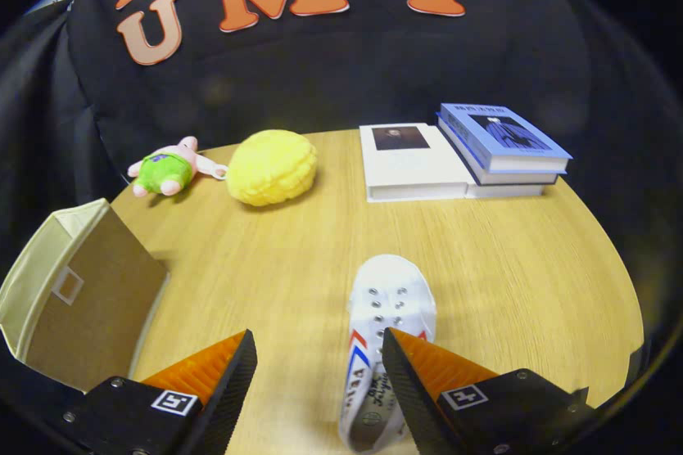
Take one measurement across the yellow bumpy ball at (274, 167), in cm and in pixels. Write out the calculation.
Actual size ≈ 14.6 cm
Edge pixels: (228, 167), (316, 167)
Size in pixels = 316 - 228 = 88 px
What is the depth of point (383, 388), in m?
0.168
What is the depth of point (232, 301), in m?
0.327
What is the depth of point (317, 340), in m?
0.268
